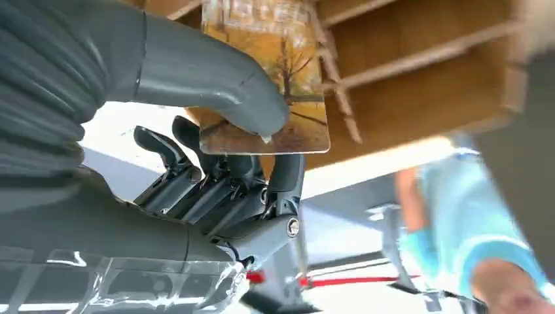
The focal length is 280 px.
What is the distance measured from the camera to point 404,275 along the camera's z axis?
3.164 meters

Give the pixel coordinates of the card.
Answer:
(271, 72)

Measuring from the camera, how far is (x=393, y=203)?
3.514 meters
